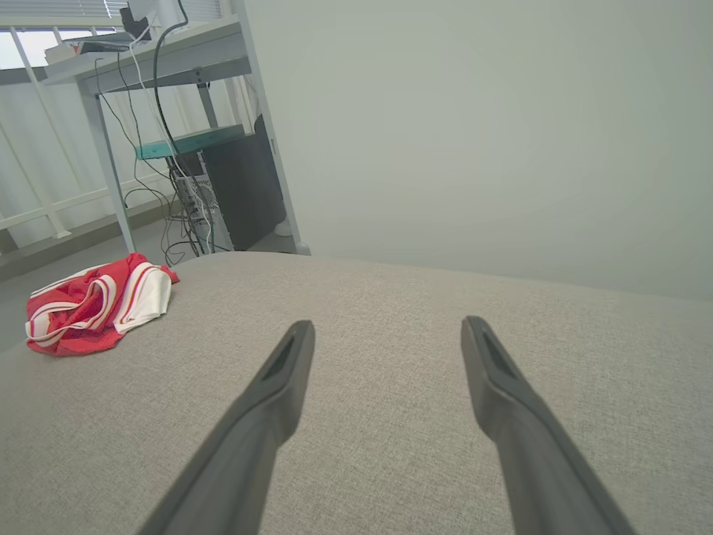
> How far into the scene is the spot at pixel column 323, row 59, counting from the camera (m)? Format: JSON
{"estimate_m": 0.761}
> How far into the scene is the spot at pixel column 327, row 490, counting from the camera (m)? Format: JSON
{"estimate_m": 0.213}
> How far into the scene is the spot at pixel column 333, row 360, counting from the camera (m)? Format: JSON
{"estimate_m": 0.319}
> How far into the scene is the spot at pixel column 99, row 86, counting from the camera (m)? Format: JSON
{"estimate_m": 1.314}
